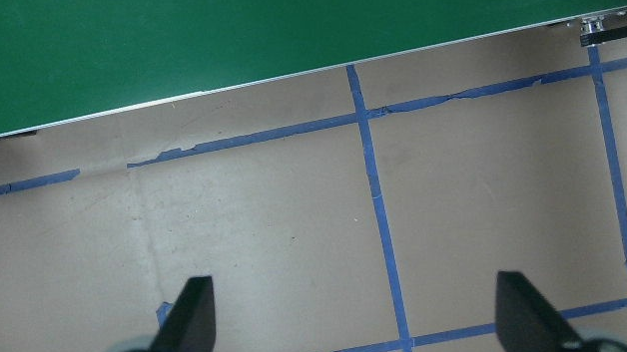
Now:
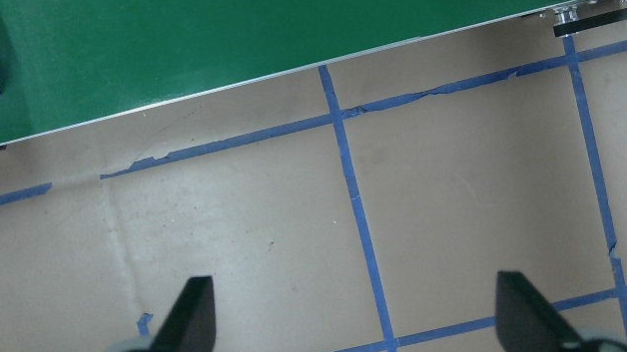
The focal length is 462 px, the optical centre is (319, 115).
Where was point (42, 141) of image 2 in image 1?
[71, 127]
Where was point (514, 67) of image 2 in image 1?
[539, 74]
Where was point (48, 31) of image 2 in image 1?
[88, 19]
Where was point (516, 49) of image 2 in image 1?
[542, 57]
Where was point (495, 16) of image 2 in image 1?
[526, 22]
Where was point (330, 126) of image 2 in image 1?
[356, 125]
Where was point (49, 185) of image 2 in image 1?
[76, 172]
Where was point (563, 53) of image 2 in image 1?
[588, 63]
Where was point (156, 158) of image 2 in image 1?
[183, 149]
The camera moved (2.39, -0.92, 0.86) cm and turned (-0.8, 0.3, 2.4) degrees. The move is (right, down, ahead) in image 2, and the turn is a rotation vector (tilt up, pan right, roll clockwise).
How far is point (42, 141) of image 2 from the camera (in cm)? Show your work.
Same point in image 1: (71, 127)
Lens distortion: small
Without the rotation = (71, 127) rotated by (0.8, -0.3, -2.4) degrees = (69, 131)
Disparity in x = 69 − 42 = 27 px
Pixels from centre = 69 − 319 = -250 px
Depth = (focal length × move right − pixels from centre × move ahead) / disparity = (462 × 2.39 − (-250) × 0.86) / 27 = (1104.18 − (-215)) / 27 = 1319.18 / 27 = 48.9 cm
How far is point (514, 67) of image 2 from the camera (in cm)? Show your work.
Same point in image 1: (539, 74)
Lens distortion: small
Without the rotation = (539, 74) rotated by (0.8, -0.3, -2.4) degrees = (534, 58)
Disparity in x = 534 − 514 = 20 px
Pixels from centre = 534 − 319 = 215 px
Depth = (focal length × move right − pixels from centre × move ahead) / disparity = (462 × 2.39 − 215 × 0.86) / 20 = (1104.18 − 184.9) / 20 = 919.28 / 20 = 46.0 cm
